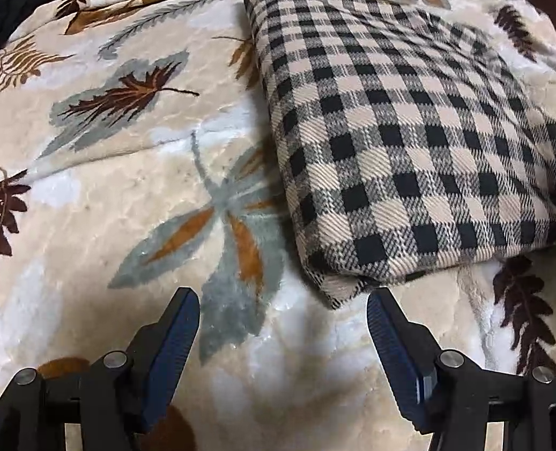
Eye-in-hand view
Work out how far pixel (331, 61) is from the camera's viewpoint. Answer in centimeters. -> approximately 19.3 cm
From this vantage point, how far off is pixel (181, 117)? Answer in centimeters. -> approximately 24.0 cm
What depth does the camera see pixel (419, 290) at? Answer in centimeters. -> approximately 17.1 cm
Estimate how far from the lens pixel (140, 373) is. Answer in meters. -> approximately 0.073 m
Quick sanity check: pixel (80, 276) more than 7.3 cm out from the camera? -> yep
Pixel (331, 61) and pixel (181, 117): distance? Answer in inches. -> approximately 4.8 in
